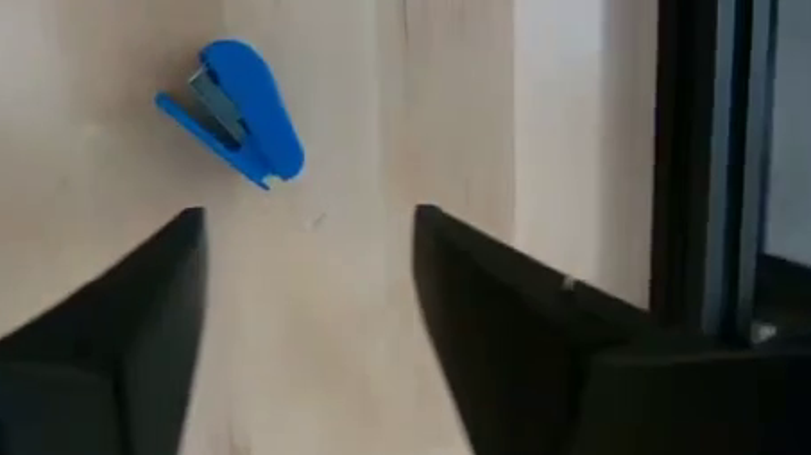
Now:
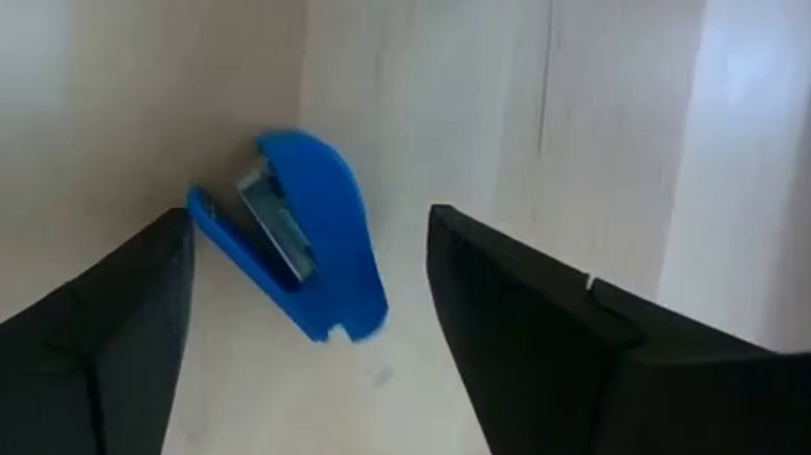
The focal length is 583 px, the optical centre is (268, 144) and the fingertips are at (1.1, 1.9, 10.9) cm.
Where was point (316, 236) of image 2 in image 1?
[246, 110]
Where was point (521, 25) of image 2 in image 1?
out of view
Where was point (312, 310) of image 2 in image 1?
[251, 163]
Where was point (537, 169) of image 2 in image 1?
[406, 49]
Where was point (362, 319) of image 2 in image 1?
[288, 166]
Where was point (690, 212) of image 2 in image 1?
[529, 83]
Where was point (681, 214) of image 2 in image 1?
[522, 84]
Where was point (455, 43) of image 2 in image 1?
out of view
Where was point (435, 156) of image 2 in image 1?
[328, 45]
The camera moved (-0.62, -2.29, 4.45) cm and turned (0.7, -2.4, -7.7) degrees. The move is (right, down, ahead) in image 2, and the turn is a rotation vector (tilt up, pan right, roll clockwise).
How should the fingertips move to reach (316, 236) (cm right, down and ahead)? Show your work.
In image 1: (246, 110)
Lens distortion: small
With the camera's turn undone = (246, 110) rotated by (-0.7, 2.4, 7.7) degrees = (275, 116)
Disparity in y = 116 − 236 = -120 px
Pixels from centre = 116 − 144 = -28 px
Depth = (focal length × move down − pixels from centre × move ahead) / disparity = (583 × (-2.29) − (-28) × 4.45) / (-120) = (-1335.07 − (-124.6)) / (-120) = -1210.47 / (-120) = 10.1 cm
Right of the camera = (x − centre x) × depth / focal length = (316 − 268) × 10.1 / 583 = 0.8 cm
Down from the camera = (y − centre y) × depth / focal length = (236 − 144) × 10.1 / 583 = 1.6 cm
Offset = (right, down, depth) − fingertips = (0.8, 1.6, 10.1) − (1.1, 1.9, 10.9) = (-0.3, -0.3, -0.8) cm
Is that point where the fingertips would close? yes
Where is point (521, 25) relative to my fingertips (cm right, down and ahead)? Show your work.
In image 1: out of view, so can't triangulate
Depth ≈ 11.6 cm
Right of the camera = (x − centre x) × depth / focal length = (521 − 268) × 11.6 / 583 = 5.0 cm
Down from the camera = (y − centre y) × depth / focal length = (25 − 144) × 11.6 / 583 = -2.4 cm
Offset = (right, down, depth) − fingertips = (5.0, -2.4, 11.6) − (1.1, 1.9, 10.9) = (3.9, -4.3, 0.7) cm
Is that point where the fingertips would close? no
